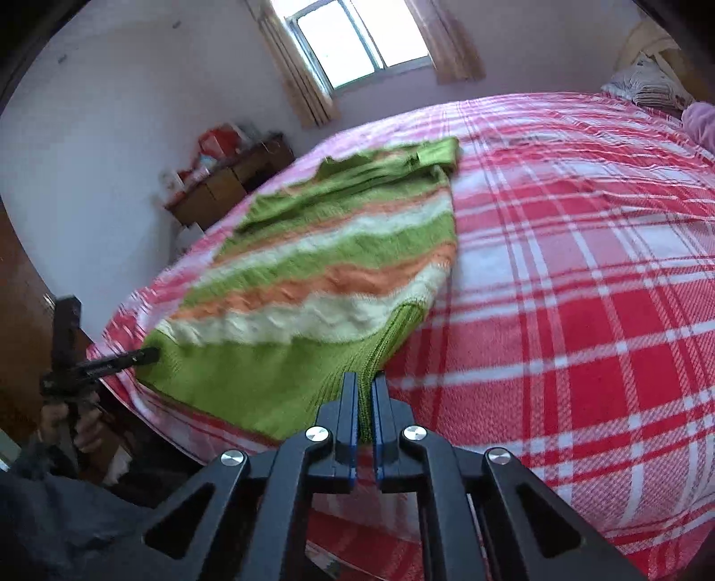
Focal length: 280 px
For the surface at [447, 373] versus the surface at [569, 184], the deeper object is the surface at [569, 184].
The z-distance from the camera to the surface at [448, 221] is 23cm.
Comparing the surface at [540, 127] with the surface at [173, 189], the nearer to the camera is the surface at [540, 127].
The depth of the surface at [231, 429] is 21cm.
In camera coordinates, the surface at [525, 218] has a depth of 20cm.
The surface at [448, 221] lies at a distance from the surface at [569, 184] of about 16cm.
